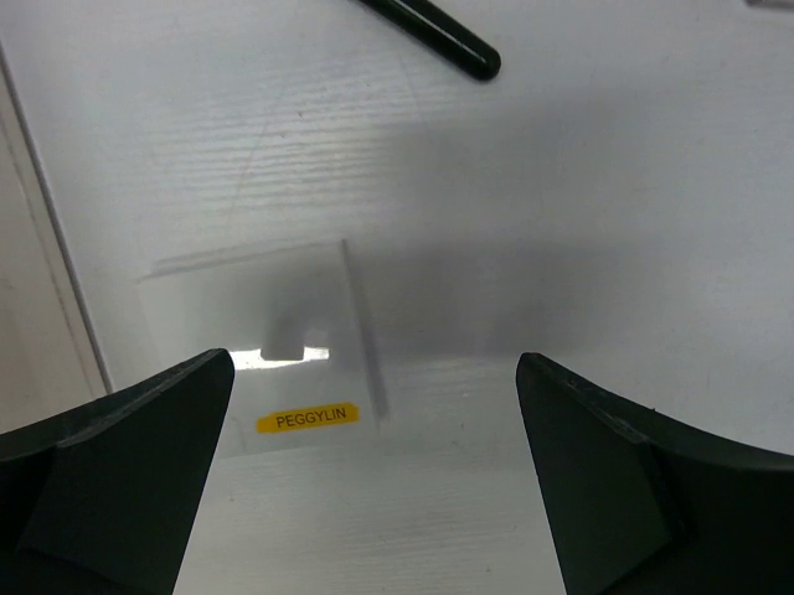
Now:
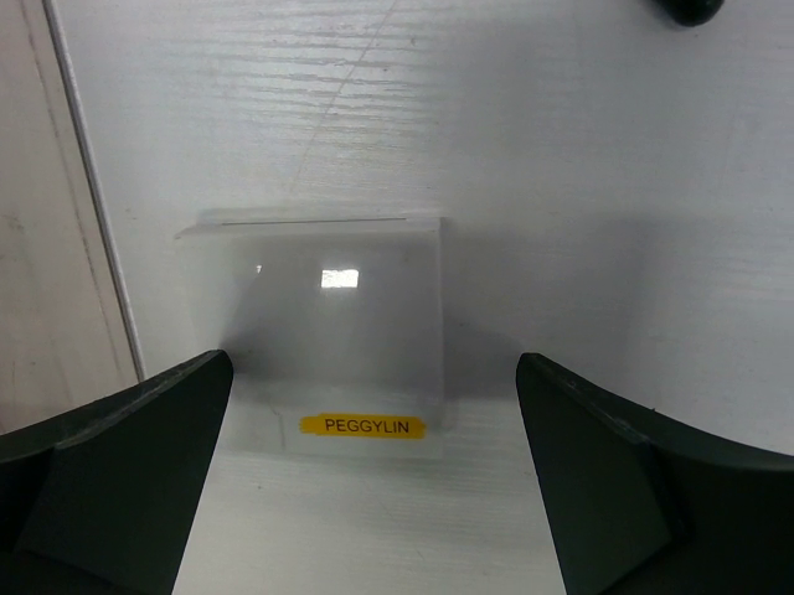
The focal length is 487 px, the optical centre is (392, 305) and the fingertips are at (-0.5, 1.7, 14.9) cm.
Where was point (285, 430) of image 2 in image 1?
[244, 434]
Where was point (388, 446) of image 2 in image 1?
[332, 432]
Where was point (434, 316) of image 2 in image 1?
[349, 316]
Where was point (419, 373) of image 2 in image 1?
[347, 366]
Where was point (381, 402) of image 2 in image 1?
[319, 394]
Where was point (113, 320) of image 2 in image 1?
[88, 361]
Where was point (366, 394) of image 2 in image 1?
[306, 389]
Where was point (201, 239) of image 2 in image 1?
[157, 280]
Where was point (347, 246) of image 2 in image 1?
[274, 268]
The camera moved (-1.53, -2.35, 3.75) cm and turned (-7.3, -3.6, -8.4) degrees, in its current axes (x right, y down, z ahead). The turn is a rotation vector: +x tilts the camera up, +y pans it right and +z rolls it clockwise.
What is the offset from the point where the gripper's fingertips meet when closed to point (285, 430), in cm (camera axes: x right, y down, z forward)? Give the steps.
Match in image 1: (244, 434)
Lens distortion: small
Without the rotation = (244, 434) rotated by (7.3, 3.6, 8.4) degrees = (268, 348)
Parallax in y = 348 − 430 = -82 px
Pixels from centre = 348 − 305 = 43 px
Depth = (focal length × move down − pixels from centre × move ahead) ÷ parallax = (487 × (-2.35) − 43 × 3.75) ÷ (-82) = (-1144.45 − 161.25) ÷ (-82) = -1305.7 ÷ (-82) = 15.9 cm
Right of the camera = (x − centre x) × depth ÷ focal length = (285 − 392) × 15.9 ÷ 487 = -3.5 cm
Down from the camera = (y − centre y) × depth ÷ focal length = (430 − 305) × 15.9 ÷ 487 = 4.1 cm
Offset = (right, down, depth) − fingertips = (-3.5, 4.1, 15.9) − (-0.5, 1.7, 14.9) = (-3.0, 2.4, 1.0) cm
Would closing now pinch that exact spot? no
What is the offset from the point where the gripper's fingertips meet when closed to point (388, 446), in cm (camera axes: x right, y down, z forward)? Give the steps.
Match in image 1: (332, 432)
Lens distortion: small
Without the rotation = (332, 432) rotated by (7.3, 3.6, 8.4) degrees = (351, 360)
Parallax in y = 360 − 446 = -86 px
Pixels from centre = 360 − 305 = 55 px
Depth = (focal length × move down − pixels from centre × move ahead) ÷ parallax = (487 × (-2.35) − 55 × 3.75) ÷ (-86) = (-1144.45 − 206.25) ÷ (-86) = -1350.7 ÷ (-86) = 15.7 cm
Right of the camera = (x − centre x) × depth ÷ focal length = (388 − 392) × 15.7 ÷ 487 = -0.1 cm
Down from the camera = (y − centre y) × depth ÷ focal length = (446 − 305) × 15.7 ÷ 487 = 4.5 cm
Offset = (right, down, depth) − fingertips = (-0.1, 4.5, 15.7) − (-0.5, 1.7, 14.9) = (0.4, 2.8, 0.8) cm
Would closing now pinch that exact spot? no
